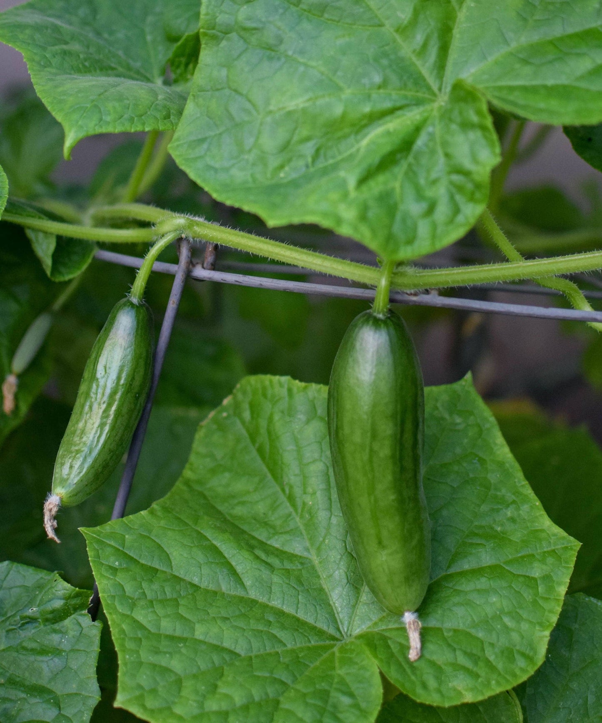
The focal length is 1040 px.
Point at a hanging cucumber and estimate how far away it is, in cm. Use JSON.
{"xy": [383, 457], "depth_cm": 31.4}
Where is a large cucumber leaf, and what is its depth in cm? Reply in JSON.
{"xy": [301, 586], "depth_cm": 35.3}
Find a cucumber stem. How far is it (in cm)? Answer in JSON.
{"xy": [148, 265], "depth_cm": 34.3}
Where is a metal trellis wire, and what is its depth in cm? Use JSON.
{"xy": [148, 407], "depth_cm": 35.4}
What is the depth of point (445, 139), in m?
0.303
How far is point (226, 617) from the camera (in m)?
0.338
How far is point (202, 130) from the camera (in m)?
0.324
